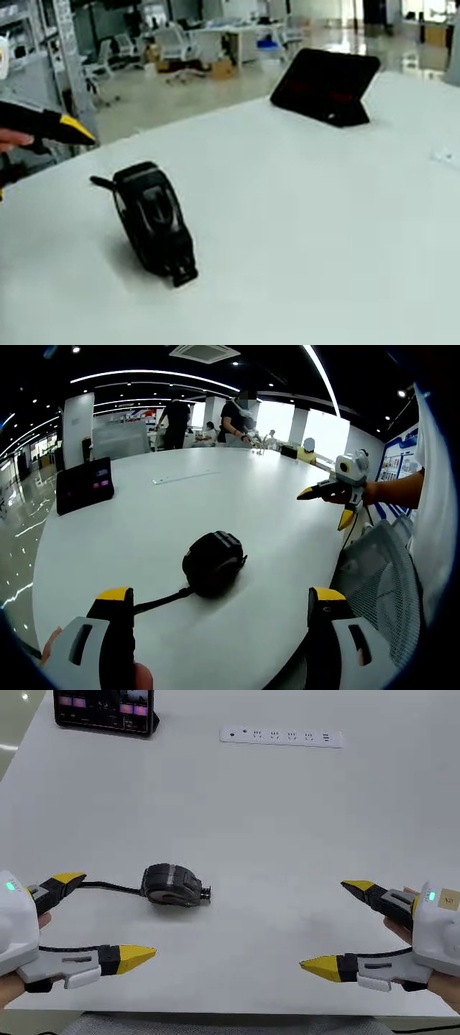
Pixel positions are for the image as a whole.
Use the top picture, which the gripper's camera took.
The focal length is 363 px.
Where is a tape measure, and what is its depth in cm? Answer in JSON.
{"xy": [154, 221], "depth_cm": 30.0}
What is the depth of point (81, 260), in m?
0.347
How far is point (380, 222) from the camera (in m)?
0.331
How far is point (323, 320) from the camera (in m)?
0.247
